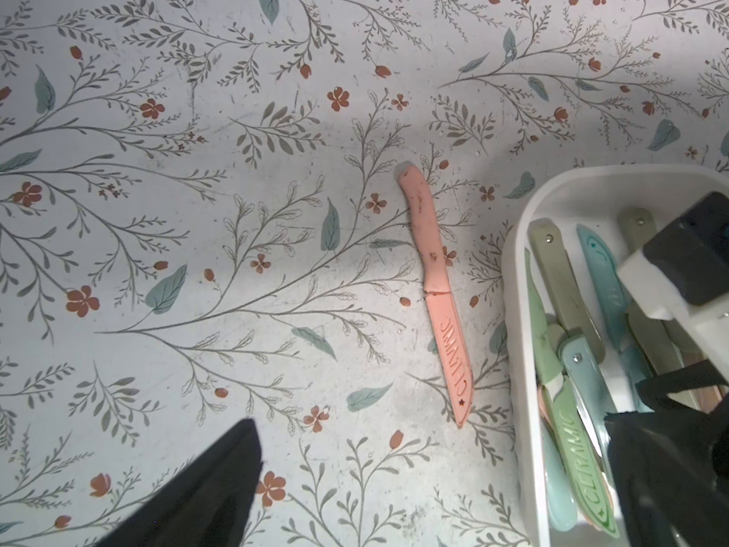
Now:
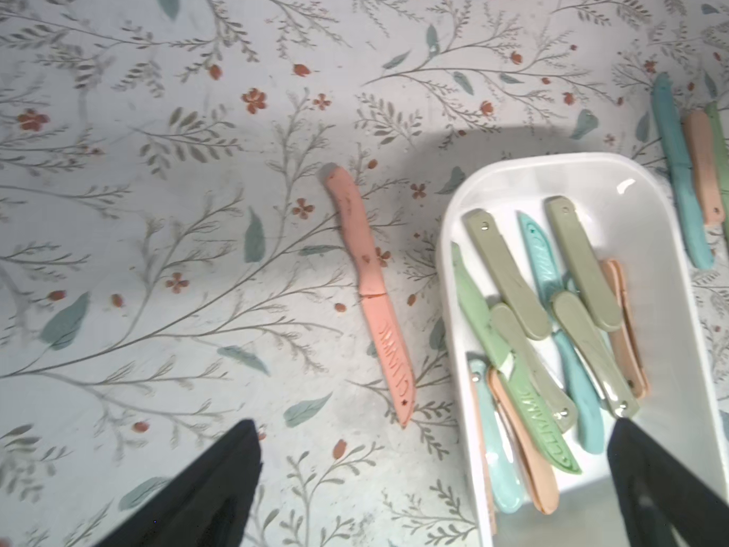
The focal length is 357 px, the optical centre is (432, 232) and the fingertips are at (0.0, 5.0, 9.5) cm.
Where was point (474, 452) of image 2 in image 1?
[536, 459]
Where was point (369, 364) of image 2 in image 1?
[429, 359]
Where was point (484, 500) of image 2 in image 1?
[544, 510]
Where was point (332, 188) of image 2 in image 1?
[405, 186]
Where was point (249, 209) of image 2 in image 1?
[328, 200]
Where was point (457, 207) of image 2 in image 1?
[531, 212]
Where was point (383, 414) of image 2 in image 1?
[440, 411]
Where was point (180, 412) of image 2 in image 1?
[255, 384]
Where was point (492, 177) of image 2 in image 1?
[569, 184]
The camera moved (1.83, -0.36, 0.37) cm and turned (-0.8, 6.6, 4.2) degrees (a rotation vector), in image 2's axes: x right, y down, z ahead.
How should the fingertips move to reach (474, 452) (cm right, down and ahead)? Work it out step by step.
Same point in image 1: (536, 459)
Lens distortion: small
Without the rotation = (536, 459) rotated by (0.8, -6.6, -4.2) degrees = (507, 439)
Disparity in x = 507 - 474 = 33 px
Pixels from centre = 507 - 432 = 75 px
Depth = (focal length * move right - pixels from centre * move ahead) / disparity = (357 * 1.83 - 75 * 0.37) / 33 = (653.31 - 27.75) / 33 = 625.56 / 33 = 19.0 cm
Right of the camera ~ 2.2 cm
Down from the camera ~ 11.0 cm
From the fingertips = (right, down, depth) - fingertips = (2.2, 11.0, 19.0) - (0.0, 5.0, 9.5) = (2.2, 6.0, 9.5) cm
Is that point where the fingertips would close? no
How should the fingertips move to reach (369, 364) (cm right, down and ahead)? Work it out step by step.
Same point in image 1: (429, 359)
Lens distortion: small
Without the rotation = (429, 359) rotated by (0.8, -6.6, -4.2) degrees = (397, 356)
Disparity in x = 397 - 369 = 28 px
Pixels from centre = 397 - 432 = -35 px
Depth = (focal length * move right - pixels from centre * move ahead) / disparity = (357 * 1.83 - (-35) * 0.37) / 28 = (653.31 - (-12.95)) / 28 = 666.26 / 28 = 23.8 cm
Right of the camera ~ -4.2 cm
Down from the camera ~ 8.2 cm
From the fingertips = (right, down, depth) - fingertips = (-4.2, 8.2, 23.8) - (0.0, 5.0, 9.5) = (-4.2, 3.2, 14.3) cm
Is that point where the fingertips would close? no
